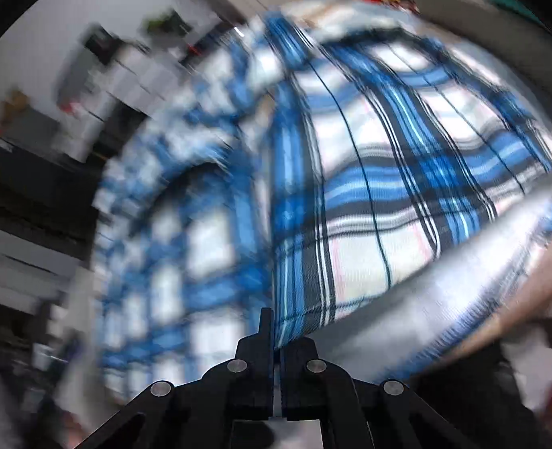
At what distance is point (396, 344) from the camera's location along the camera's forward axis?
0.298ft

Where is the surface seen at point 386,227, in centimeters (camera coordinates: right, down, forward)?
(5.4, 0.0, 11.2)

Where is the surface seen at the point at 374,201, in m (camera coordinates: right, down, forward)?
(0.051, -0.013, 0.121)

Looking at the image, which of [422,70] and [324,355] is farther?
[422,70]

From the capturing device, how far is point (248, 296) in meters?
0.153

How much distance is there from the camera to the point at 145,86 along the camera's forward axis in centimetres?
118.9

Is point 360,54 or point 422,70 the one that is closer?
point 422,70

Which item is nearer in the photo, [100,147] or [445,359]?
[445,359]

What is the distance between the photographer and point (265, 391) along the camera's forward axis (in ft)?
0.203

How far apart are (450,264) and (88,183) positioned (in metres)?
2.128

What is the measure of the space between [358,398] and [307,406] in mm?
16

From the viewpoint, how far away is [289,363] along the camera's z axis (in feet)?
0.250

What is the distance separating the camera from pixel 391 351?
3.57 inches

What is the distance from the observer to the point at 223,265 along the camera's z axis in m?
0.176

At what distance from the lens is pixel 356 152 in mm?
140

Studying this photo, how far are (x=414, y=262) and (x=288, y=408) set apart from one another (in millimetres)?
83

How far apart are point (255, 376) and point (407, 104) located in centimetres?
17.5
